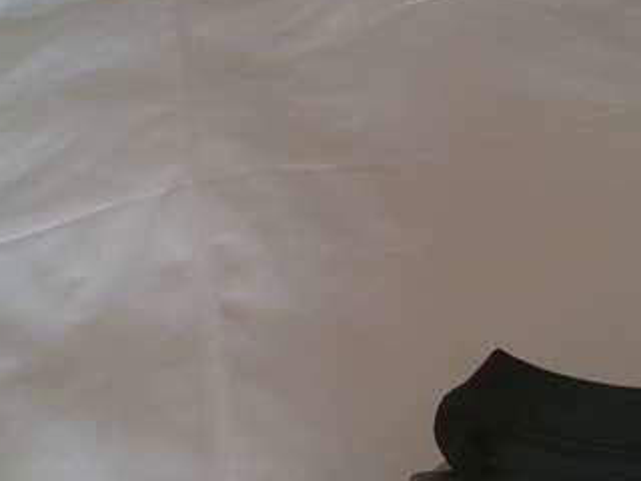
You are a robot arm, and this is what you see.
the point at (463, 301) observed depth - 15 in
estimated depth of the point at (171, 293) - 16 in
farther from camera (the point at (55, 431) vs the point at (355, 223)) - The point at (355, 223)
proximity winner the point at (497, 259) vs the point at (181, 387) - The point at (181, 387)
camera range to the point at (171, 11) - 30 in
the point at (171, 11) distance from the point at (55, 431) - 20 in
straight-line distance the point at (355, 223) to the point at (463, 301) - 4 in
